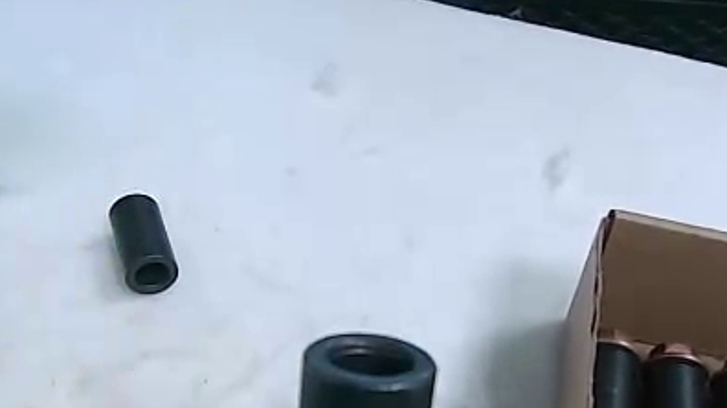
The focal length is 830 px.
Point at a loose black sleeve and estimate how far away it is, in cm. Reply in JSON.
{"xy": [145, 247], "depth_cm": 27.1}
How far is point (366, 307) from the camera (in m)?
0.288
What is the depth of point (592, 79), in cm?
40.0
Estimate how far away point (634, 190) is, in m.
0.347
